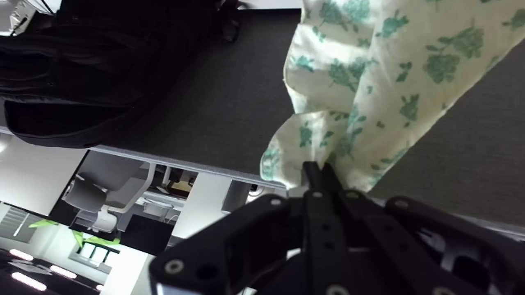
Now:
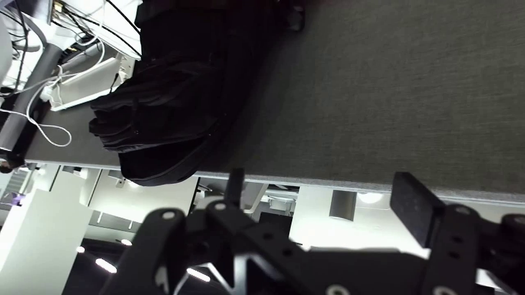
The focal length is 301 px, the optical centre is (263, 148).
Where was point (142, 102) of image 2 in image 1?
[67, 56]
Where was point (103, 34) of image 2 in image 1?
out of view
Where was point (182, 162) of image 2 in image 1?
[94, 128]
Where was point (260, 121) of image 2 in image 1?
[180, 109]
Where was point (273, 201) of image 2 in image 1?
[148, 205]
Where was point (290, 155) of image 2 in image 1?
[204, 145]
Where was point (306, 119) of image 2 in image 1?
[224, 117]
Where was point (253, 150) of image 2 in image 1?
[168, 134]
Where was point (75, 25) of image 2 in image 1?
out of view
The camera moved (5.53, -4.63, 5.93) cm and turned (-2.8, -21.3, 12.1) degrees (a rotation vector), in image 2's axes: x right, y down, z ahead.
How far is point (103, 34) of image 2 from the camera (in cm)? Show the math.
In image 1: out of view, so can't triangulate
Depth by eye ≈ 97.1 cm
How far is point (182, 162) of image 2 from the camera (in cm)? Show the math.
In image 1: (94, 128)
Lens distortion: small
With the camera's turn undone = (94, 128) rotated by (2.8, 21.3, -12.1) degrees = (218, 137)
Parallax in x = 218 − 182 = 36 px
Pixels from centre = 218 − 263 = -45 px
Depth = (focal length × move right − pixels from centre × move ahead) / parallax = (301 × 5.53 − (-45) × 5.93) / 36 = (1664.53 − (-266.85)) / 36 = 1931.38 / 36 = 53.6 cm
